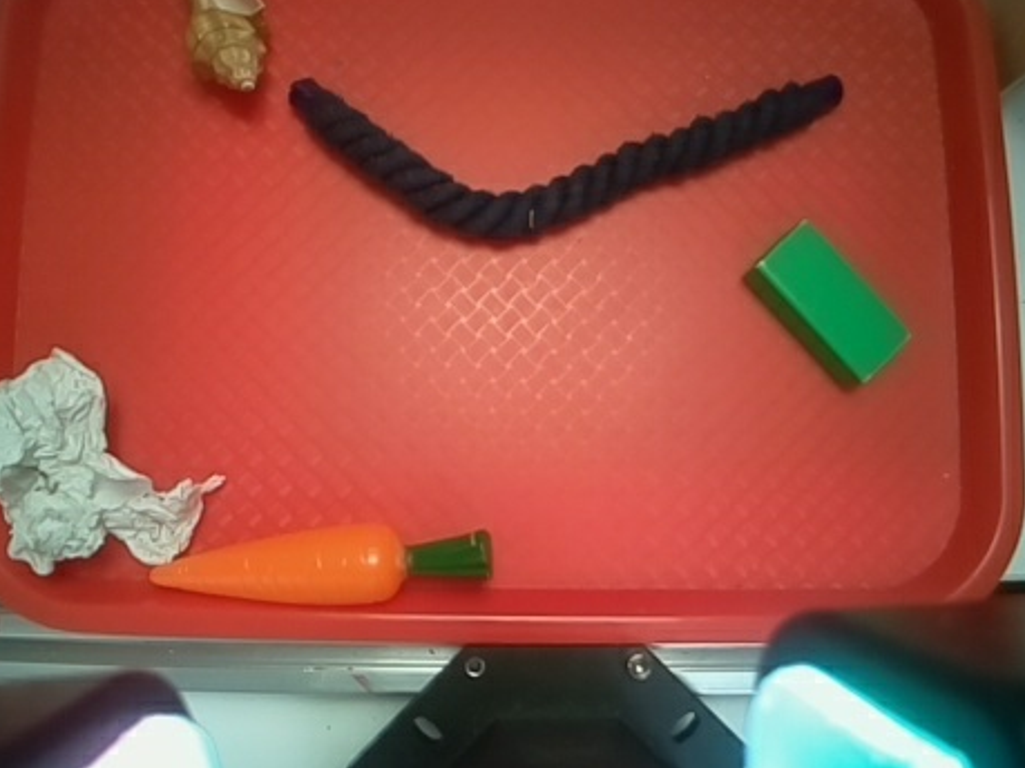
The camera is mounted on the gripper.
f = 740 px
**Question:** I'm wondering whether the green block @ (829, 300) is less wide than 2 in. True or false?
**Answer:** True

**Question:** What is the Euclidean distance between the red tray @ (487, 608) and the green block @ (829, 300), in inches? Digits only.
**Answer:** 6.8

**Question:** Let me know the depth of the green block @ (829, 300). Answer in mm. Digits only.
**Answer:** 273

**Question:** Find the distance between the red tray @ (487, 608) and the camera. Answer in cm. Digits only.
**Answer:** 27.1

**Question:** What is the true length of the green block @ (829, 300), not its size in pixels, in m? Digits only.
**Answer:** 0.062

